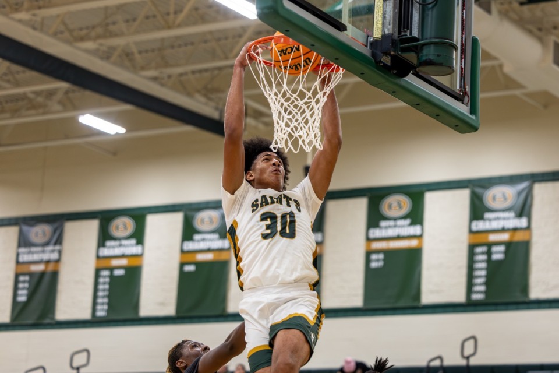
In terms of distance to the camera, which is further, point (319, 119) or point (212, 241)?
point (212, 241)

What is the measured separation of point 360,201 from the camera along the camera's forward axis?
18062mm

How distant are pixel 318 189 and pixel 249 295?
0.92 m

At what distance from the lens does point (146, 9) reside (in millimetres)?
15680

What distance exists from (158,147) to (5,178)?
15.0 feet

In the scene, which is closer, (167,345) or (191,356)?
(191,356)

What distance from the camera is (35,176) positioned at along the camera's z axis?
22.3 m

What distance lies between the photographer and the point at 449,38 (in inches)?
216

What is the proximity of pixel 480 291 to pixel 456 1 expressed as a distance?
11.4 m

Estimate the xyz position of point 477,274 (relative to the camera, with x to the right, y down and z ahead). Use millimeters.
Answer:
(3758, 1666, 16438)

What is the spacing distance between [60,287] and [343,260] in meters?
7.34

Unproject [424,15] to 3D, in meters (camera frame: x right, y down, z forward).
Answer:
(0.92, -1.08, 5.48)

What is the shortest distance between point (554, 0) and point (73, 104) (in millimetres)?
11670

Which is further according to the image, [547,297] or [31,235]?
[31,235]

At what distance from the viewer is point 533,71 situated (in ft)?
49.1

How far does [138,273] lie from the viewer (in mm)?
20031

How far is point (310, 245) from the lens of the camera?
5.34 meters

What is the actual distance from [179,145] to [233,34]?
12.8ft

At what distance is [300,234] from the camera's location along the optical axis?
5.32 meters

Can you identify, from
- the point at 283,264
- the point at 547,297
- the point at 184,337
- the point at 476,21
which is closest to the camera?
the point at 283,264

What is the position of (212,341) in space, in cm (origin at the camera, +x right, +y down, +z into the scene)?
(-146, 337, 1880)

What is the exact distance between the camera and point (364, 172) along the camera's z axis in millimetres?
18219

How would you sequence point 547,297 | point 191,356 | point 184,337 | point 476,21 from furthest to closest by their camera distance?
point 184,337 → point 547,297 → point 476,21 → point 191,356
